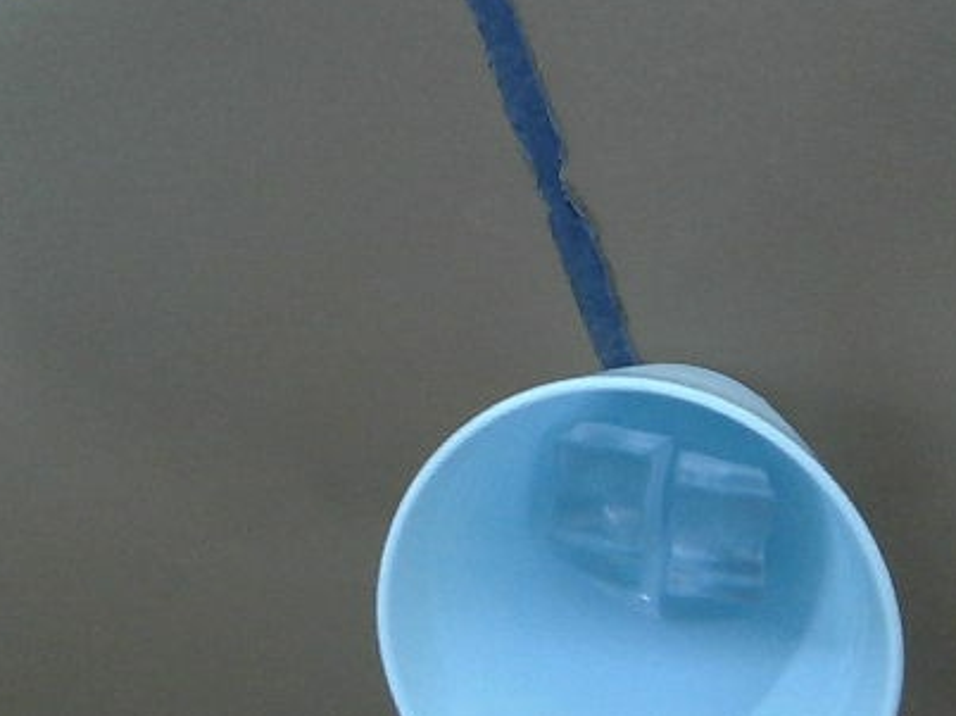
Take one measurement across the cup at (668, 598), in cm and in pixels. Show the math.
Physical size ~ 7.5 cm
Edges: (389, 540), (901, 647)
Size in the image = sqrt((901 - 389)**2 + (647 - 540)**2) = 523 px
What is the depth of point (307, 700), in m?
0.270
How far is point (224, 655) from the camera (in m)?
0.276
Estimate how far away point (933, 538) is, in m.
0.227
